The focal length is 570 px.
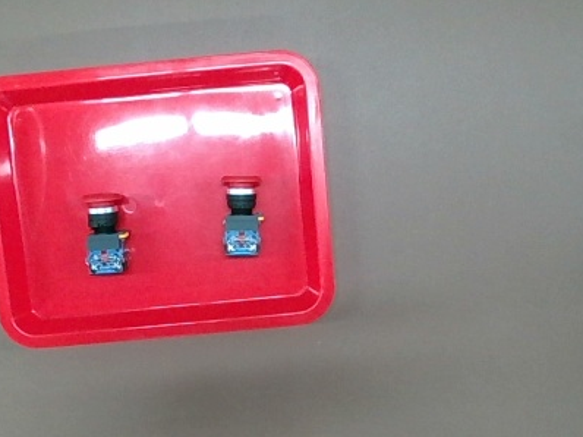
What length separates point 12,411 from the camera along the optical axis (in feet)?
1.838

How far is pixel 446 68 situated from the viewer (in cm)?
58.6

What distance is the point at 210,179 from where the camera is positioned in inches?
22.45

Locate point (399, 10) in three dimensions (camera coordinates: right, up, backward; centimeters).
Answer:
(10.4, 20.2, -58.0)

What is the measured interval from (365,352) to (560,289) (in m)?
0.213

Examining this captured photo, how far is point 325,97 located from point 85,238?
0.916ft

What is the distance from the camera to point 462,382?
602 mm

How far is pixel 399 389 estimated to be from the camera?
0.596 m

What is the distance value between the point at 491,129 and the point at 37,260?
0.477 m

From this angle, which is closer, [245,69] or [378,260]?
[245,69]

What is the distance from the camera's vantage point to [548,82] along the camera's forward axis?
0.596 metres

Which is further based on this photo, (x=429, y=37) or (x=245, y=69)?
(x=429, y=37)

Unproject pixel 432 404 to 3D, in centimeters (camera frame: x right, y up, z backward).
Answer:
(14.9, -19.6, -60.0)

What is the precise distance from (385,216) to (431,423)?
225 mm

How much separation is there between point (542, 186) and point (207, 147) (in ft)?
1.123

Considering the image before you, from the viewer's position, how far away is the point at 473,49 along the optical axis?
58.8 centimetres

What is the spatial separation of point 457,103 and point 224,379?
366mm

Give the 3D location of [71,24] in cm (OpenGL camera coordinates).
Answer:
(-21.6, 18.9, -55.1)

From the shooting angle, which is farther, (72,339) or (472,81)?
(472,81)

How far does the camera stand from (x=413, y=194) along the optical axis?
58.9cm

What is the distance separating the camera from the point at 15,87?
52.1cm
